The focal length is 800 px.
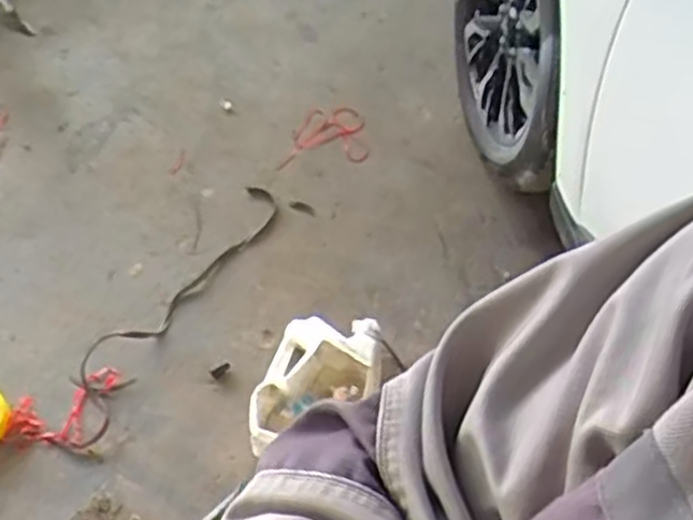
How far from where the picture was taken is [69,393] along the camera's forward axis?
4.905 ft

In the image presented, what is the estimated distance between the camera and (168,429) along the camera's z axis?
143.8 centimetres

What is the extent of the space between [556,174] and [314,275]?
514mm

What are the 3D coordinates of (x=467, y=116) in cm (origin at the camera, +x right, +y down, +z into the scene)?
(27.0, -32.1, 181.7)

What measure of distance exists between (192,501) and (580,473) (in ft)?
4.024

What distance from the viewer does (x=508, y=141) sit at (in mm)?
1682

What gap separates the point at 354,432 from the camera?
33.9 centimetres

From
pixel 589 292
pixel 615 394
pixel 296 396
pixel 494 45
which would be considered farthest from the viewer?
pixel 494 45

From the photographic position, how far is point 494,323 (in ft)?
1.079

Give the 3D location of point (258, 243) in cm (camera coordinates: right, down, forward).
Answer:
(-18.5, -3.5, 168.3)

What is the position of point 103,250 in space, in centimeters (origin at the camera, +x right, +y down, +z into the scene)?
(-51.1, -1.9, 166.7)

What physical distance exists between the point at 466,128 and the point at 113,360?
0.924 meters

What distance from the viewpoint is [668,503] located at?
202mm

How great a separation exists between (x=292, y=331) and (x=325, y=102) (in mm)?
670

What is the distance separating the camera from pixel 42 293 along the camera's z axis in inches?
61.92

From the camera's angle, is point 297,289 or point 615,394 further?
point 297,289

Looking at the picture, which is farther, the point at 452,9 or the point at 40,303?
the point at 452,9

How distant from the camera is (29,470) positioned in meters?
1.393

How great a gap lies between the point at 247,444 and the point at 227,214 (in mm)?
508

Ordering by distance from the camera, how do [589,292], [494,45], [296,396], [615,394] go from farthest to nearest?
[494,45] > [296,396] > [589,292] > [615,394]

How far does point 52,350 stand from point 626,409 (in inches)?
56.51

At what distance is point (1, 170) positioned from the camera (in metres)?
1.754

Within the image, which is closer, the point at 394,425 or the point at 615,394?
the point at 615,394
